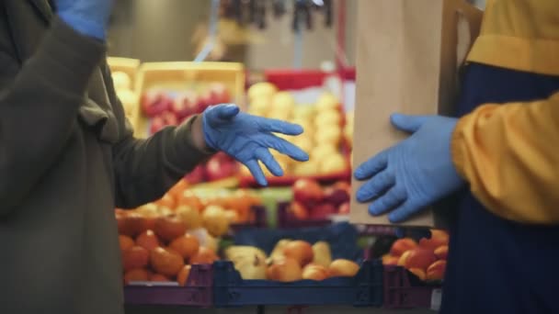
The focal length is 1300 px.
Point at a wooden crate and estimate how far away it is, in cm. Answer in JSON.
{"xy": [188, 81], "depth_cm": 453.9}
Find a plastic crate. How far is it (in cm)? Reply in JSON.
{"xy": [298, 290], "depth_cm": 253.2}
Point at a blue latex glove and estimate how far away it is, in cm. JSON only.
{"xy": [411, 169], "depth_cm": 206.6}
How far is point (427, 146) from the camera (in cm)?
204.1
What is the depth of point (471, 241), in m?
2.02
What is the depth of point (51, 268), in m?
2.16
